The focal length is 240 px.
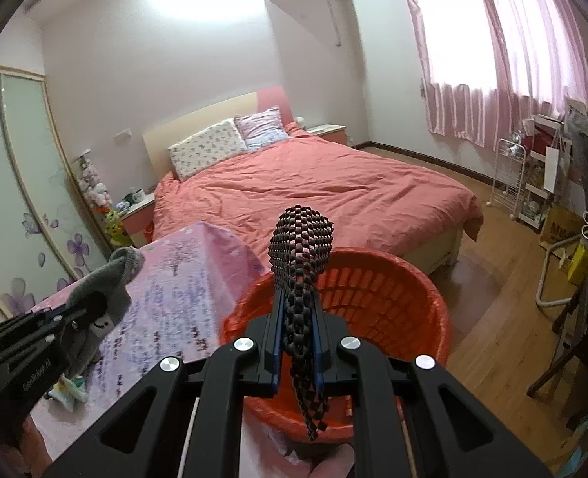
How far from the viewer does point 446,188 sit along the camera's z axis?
2.961 ft

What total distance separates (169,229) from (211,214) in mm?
277

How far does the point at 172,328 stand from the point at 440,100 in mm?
2543

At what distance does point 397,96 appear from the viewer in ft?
7.254

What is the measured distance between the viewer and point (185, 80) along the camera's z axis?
1.775 m

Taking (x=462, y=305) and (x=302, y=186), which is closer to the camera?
(x=462, y=305)

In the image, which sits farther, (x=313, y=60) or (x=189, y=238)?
(x=313, y=60)

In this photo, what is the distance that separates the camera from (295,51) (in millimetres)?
2063

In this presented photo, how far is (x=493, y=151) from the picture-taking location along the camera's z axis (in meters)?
1.481

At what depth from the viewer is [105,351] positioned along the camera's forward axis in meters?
0.270

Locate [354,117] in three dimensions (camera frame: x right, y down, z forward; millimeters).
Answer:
(777, -1560, 2749)

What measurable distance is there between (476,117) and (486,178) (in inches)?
22.94

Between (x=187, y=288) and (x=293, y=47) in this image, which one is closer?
(x=187, y=288)

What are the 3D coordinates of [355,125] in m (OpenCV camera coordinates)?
(0.789, -1.471, 2.806)

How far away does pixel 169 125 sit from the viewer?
1.869 m

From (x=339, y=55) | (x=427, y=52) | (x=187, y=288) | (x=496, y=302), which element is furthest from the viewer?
(x=339, y=55)

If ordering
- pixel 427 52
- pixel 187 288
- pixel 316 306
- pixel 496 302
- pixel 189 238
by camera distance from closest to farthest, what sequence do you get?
1. pixel 316 306
2. pixel 187 288
3. pixel 189 238
4. pixel 496 302
5. pixel 427 52

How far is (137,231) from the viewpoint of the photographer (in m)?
1.871

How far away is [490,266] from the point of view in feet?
3.382

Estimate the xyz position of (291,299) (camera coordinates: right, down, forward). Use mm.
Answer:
(-1, 27, 105)

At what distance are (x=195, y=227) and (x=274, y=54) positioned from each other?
95.02 inches

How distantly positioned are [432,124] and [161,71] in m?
2.717

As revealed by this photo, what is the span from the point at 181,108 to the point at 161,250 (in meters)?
2.065
